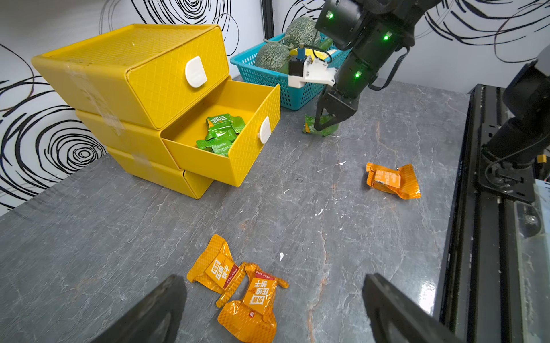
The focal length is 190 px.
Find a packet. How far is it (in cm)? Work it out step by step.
Position in the image: (214, 270)
Edges: (199, 256), (238, 286)
Size in the image = √((238 - 199)² + (286 - 256)²) = 49 px
Actual size ≈ 7.6 cm
Depth = focal length × actual size / size in the image = 190 × 7.6 / 49 = 29.5 cm
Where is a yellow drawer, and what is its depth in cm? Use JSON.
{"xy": [251, 101], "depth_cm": 39.1}
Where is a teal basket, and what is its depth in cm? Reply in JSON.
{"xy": [295, 97], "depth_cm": 50.5}
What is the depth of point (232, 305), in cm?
24.1
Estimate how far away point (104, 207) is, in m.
0.382
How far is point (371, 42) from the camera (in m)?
0.282
